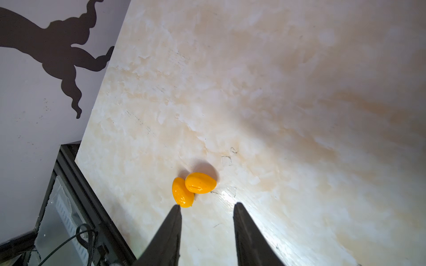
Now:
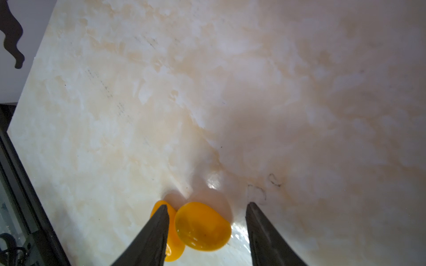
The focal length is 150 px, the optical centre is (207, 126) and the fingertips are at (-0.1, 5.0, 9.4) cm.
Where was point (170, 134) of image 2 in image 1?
[178, 138]
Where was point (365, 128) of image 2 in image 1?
[267, 114]
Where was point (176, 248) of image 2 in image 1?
[188, 198]
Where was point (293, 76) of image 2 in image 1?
[232, 95]
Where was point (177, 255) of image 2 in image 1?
[190, 203]
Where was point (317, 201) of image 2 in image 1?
[254, 156]
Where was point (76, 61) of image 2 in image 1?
[119, 107]
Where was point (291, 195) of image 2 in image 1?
[243, 156]
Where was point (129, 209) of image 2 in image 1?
[159, 189]
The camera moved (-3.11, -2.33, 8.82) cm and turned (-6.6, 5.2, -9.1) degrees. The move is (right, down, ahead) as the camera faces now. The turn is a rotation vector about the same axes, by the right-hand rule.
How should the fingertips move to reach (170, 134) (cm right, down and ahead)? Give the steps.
In image 1: (178, 138)
Lens distortion: small
Without the rotation = (178, 138) rotated by (6.6, -5.2, 9.1) degrees = (163, 115)
Disparity in y = 115 - 134 = -19 px
Pixels from centre = 115 - 126 = -11 px
Depth = (focal length × move down - pixels from centre × move ahead) / disparity = (150 × (-2.33) - (-11) × 8.82) / (-19) = (-349.5 - (-97.02)) / (-19) = -252.48 / (-19) = 13.3 cm
Right of the camera = (x - centre x) × depth / focal length = (170 - 207) × 13.3 / 150 = -3.3 cm
Down from the camera = (y - centre y) × depth / focal length = (134 - 126) × 13.3 / 150 = 0.7 cm
Offset = (right, down, depth) - fingertips = (-3.3, 0.7, 13.3) - (-0.1, 5.0, 9.4) = (-3.2, -4.3, 3.9) cm
Between the fingers? no
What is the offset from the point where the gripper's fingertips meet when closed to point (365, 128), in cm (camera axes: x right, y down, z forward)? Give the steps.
In image 1: (267, 114)
Lens distortion: small
Without the rotation = (267, 114) rotated by (6.6, -5.2, 9.1) degrees = (255, 106)
Disparity in x = 255 - 365 = -110 px
Pixels from centre = 255 - 207 = 48 px
Depth = (focal length × move right - pixels from centre × move ahead) / disparity = (150 × (-3.11) - 48 × 8.82) / (-110) = (-466.5 - 423.36) / (-110) = -889.86 / (-110) = 8.1 cm
Right of the camera = (x - centre x) × depth / focal length = (365 - 207) × 8.1 / 150 = 8.5 cm
Down from the camera = (y - centre y) × depth / focal length = (128 - 126) × 8.1 / 150 = 0.1 cm
Offset = (right, down, depth) - fingertips = (8.5, 0.1, 8.1) - (-0.1, 5.0, 9.4) = (8.6, -4.9, -1.3) cm
Between the fingers? no
